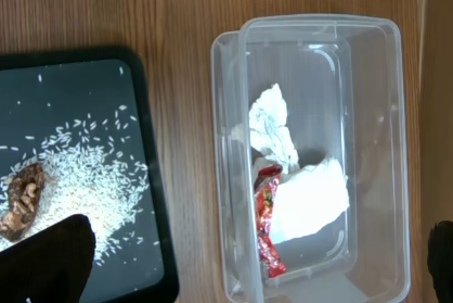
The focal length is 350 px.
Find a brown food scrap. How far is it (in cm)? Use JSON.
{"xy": [27, 181], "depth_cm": 32.0}
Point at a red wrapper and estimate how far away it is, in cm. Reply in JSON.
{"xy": [270, 174], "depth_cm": 37.9}
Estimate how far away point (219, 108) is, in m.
0.409
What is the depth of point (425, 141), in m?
0.572
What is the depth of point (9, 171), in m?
0.327
